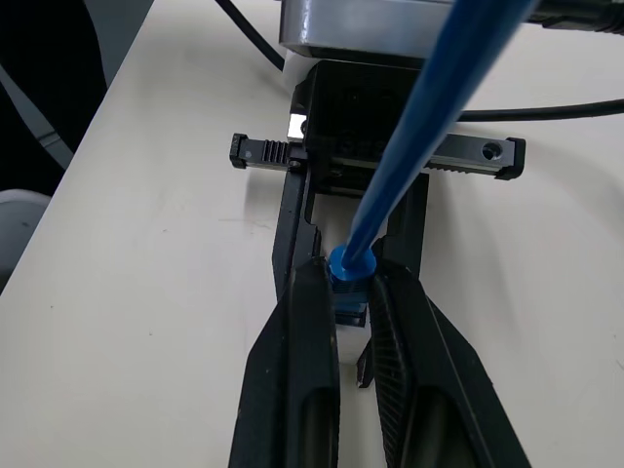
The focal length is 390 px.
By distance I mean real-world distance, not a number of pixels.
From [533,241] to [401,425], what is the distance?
0.448ft

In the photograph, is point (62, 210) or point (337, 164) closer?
point (337, 164)

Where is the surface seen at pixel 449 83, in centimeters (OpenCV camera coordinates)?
(1.6, -1.7, 4.2)

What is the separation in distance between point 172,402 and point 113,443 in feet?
0.074

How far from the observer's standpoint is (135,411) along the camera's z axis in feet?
0.444

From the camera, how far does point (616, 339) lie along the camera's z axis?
5.85 inches

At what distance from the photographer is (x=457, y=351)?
66 millimetres

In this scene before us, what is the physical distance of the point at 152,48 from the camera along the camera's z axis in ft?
0.714

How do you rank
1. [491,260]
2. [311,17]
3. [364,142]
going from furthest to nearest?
1. [491,260]
2. [364,142]
3. [311,17]

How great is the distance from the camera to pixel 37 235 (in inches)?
6.49

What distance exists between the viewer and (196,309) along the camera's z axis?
0.495 feet

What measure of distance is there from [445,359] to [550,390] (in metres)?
0.108

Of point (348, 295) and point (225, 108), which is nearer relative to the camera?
point (348, 295)

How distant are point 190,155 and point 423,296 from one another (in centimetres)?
14.4

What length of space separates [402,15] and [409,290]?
55mm

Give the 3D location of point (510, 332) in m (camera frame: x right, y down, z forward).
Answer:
(0.080, 0.039, 0.150)

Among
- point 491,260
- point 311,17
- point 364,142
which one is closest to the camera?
point 311,17

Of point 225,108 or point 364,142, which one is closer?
point 364,142

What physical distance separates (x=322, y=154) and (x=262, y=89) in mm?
105

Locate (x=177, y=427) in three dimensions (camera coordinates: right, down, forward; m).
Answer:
(-0.045, 0.068, 0.133)

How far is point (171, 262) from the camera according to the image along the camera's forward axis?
160mm

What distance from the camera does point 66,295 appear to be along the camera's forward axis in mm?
153

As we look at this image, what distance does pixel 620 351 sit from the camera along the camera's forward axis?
0.147 meters
